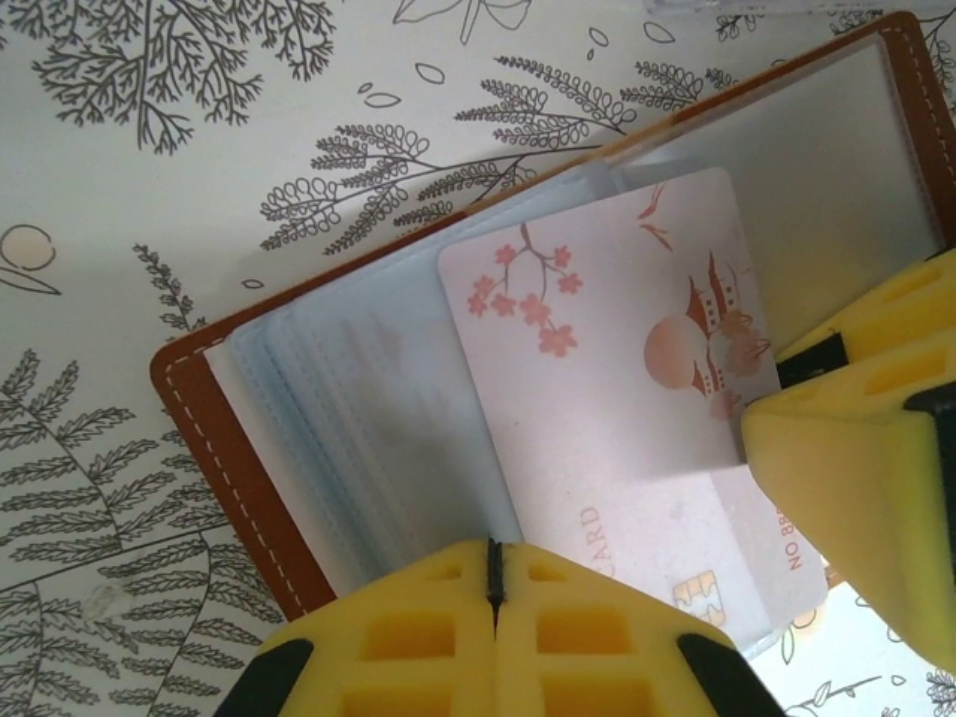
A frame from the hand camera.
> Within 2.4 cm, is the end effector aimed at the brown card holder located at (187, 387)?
nope
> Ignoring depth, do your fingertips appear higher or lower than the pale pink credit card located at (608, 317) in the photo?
lower
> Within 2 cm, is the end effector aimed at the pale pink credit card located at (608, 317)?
nope
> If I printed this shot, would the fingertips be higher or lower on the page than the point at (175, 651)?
higher
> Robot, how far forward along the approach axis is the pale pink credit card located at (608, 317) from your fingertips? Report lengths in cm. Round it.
2
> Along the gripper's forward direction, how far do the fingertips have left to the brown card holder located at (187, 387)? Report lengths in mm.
14
